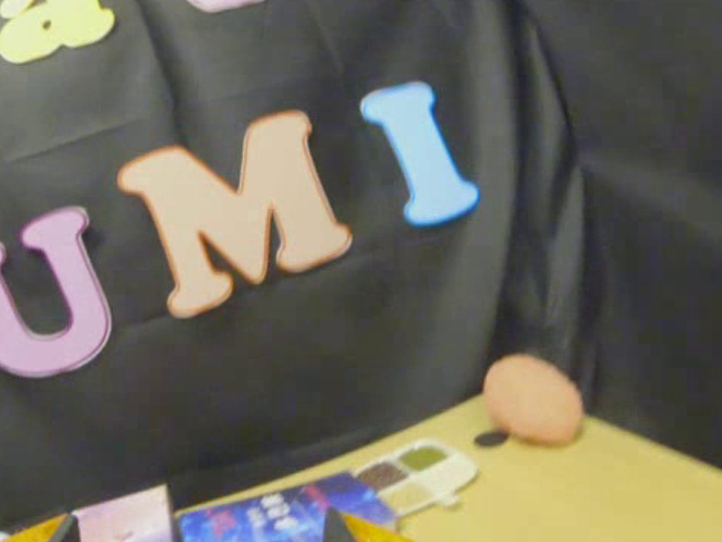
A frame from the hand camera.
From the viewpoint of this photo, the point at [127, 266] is 78.7 cm away.
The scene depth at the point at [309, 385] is 90.0 cm.
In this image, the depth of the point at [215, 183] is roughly 83.7 cm.
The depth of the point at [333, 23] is 91.6 cm.
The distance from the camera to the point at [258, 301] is 86.4 cm.
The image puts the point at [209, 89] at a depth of 83.0 cm.
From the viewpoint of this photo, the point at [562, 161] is 98.9 cm away.
